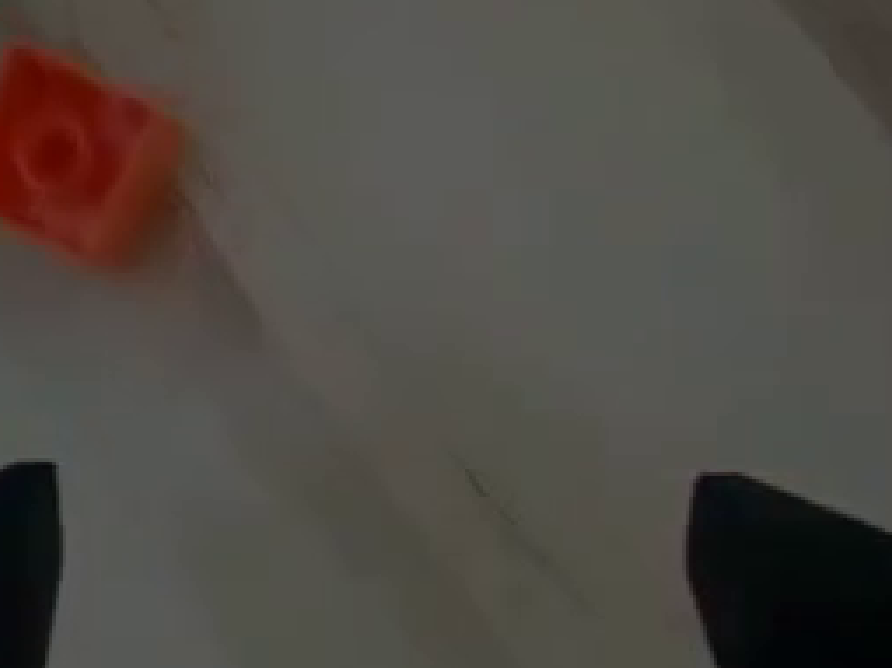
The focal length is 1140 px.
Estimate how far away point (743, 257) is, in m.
0.205
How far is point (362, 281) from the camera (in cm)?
21.5
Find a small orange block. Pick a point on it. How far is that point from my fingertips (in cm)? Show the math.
Where the fingertips would meet: pixel (389, 515), depth ≈ 10.9 cm
Small orange block: pixel (64, 169), depth ≈ 20.5 cm
Forward = object depth − fingertip depth = 20.5 − 10.9 = 9.6 cm
Right of the fingertips ≈ -4.9 cm
Down from the fingertips ≈ -4.6 cm
Total distance = √(forward² + right² + down²) = √(9.6² + (-4.9)² + (-4.6)²) = 11.7 cm
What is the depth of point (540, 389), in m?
0.209
